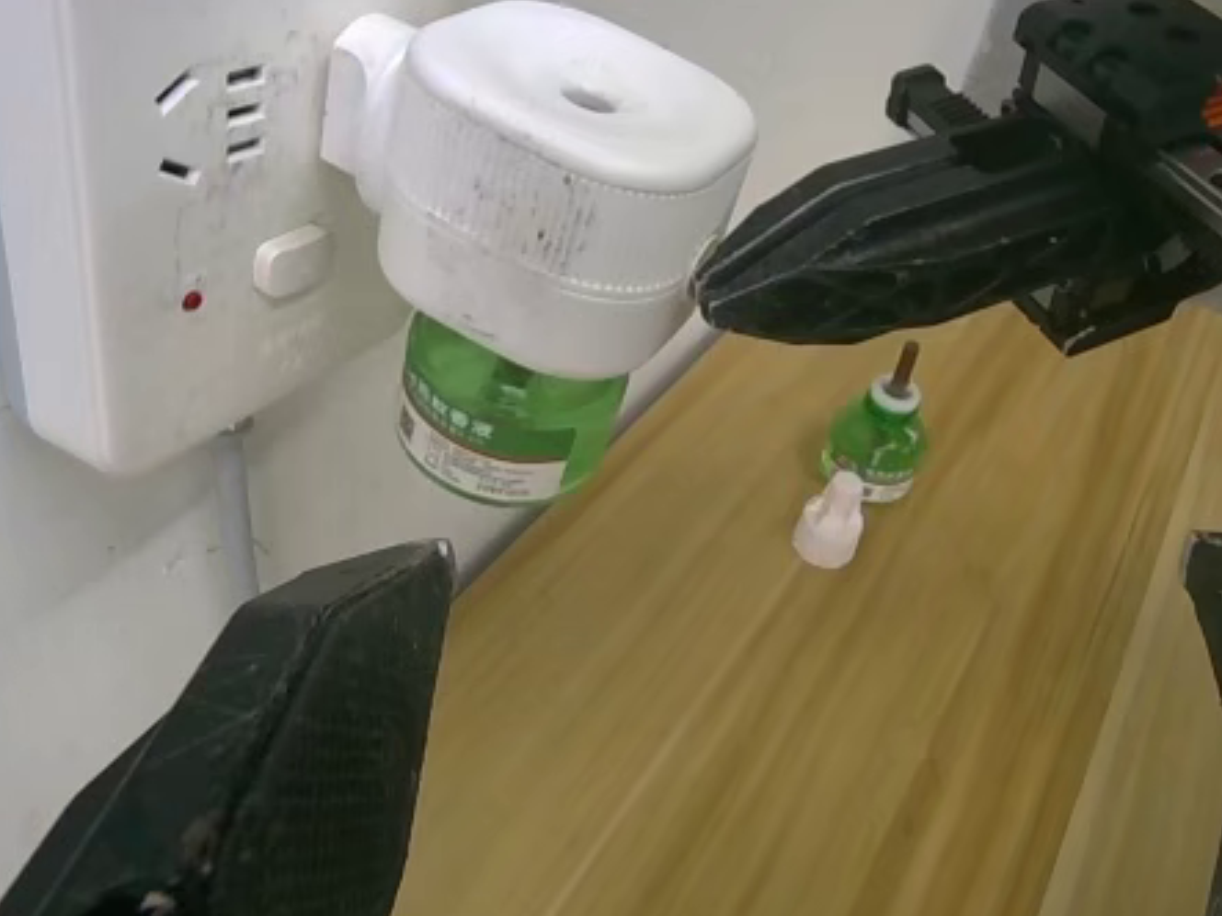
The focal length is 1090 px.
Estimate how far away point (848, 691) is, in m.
0.42
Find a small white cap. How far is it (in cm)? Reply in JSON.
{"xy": [831, 522], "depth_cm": 45.2}
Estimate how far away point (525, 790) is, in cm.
36.5
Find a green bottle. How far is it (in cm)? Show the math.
Pixel: (506, 437)
Edge pixels: (404, 395), (602, 455)
Apparent size = sqrt((602 - 404)^2 + (455 - 395)^2) = 207 px
Real size: about 3.9 cm
Distance from the camera = focal length * real size / apparent size = 1090 * 3.9 / 207 = 20.5 cm
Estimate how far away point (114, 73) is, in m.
0.15
